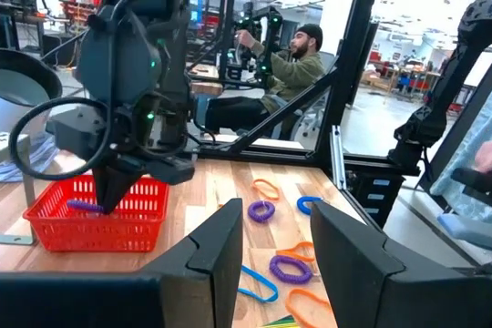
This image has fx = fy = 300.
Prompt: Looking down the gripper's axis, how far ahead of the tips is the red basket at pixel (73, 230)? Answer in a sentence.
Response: The fingertips would draw level with the red basket at pixel (73, 230) after a forward move of 198 mm.

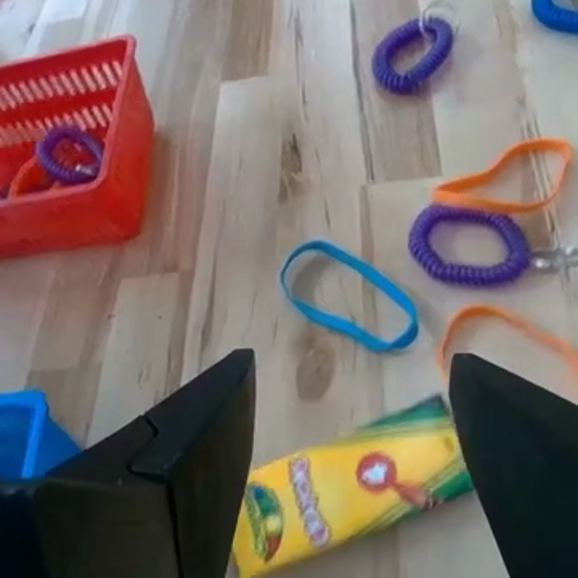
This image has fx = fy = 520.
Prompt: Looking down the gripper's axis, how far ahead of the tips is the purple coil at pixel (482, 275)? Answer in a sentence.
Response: The fingertips would draw level with the purple coil at pixel (482, 275) after a forward move of 125 mm.

